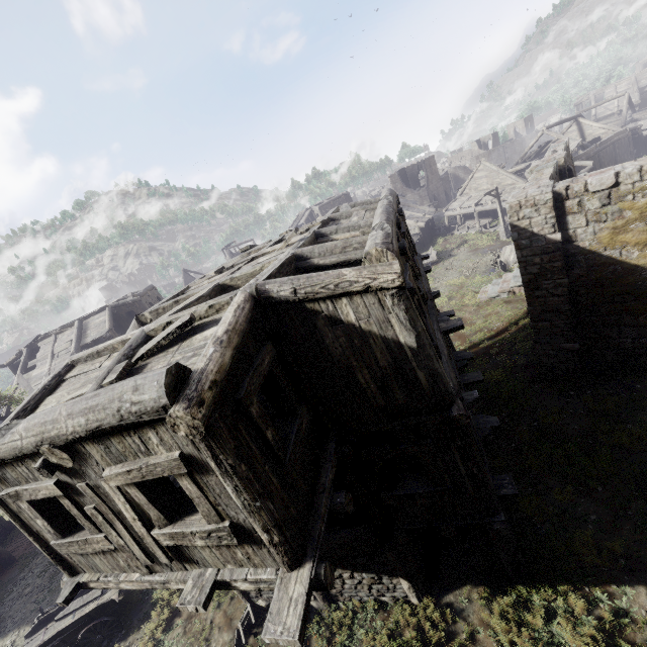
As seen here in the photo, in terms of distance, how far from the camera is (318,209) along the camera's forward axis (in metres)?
49.6

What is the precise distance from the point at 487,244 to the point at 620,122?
2765 centimetres

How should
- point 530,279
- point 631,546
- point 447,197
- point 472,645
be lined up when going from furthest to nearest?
point 447,197, point 530,279, point 631,546, point 472,645

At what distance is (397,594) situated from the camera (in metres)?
7.71

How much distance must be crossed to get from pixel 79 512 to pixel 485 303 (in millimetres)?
22730

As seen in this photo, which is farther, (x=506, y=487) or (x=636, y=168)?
(x=636, y=168)

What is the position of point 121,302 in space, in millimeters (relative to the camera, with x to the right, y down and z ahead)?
(-16219, -1667, 26016)

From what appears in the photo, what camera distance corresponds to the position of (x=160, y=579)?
16.1 feet

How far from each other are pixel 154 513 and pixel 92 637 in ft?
34.2

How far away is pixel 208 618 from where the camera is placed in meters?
9.55

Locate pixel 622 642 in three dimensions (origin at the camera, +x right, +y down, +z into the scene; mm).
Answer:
(5248, 5604, 5684)

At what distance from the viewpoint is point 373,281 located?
15.6ft

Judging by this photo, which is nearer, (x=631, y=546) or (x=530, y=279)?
(x=631, y=546)

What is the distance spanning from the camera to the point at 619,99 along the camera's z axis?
47281 millimetres

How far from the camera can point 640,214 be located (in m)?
9.29

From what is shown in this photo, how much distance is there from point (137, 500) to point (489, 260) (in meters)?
29.2

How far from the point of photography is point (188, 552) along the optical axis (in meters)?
4.64

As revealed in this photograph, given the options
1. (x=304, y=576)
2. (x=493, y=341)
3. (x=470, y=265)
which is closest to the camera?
(x=304, y=576)

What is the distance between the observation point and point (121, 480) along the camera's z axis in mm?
4059

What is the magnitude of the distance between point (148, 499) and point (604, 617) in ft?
27.5

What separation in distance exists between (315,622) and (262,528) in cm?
664

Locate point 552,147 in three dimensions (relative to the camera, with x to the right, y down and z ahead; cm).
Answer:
(1163, -896, 1644)

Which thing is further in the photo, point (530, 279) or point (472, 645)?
point (530, 279)
